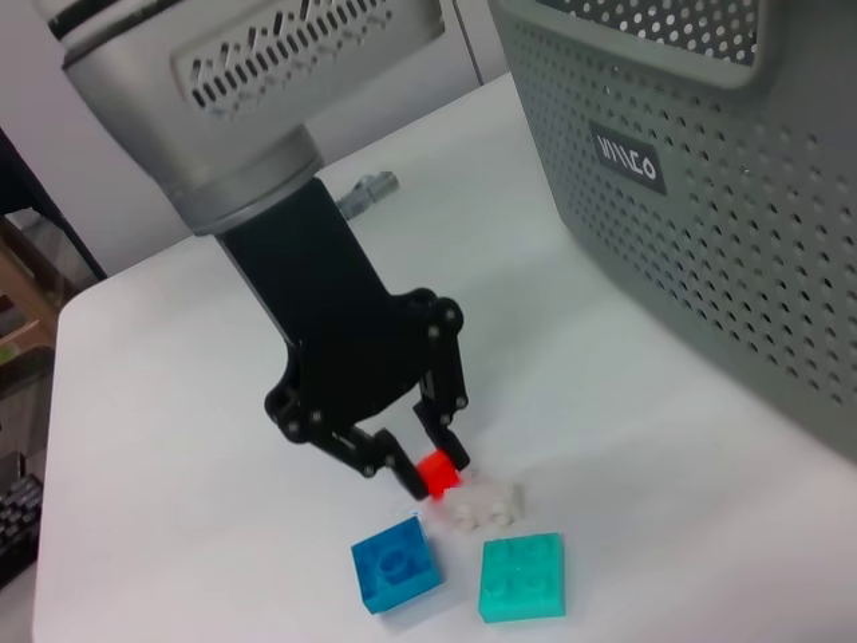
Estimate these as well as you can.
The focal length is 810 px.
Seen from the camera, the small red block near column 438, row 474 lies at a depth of 36 centimeters.
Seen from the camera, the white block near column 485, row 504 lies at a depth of 35 centimeters.
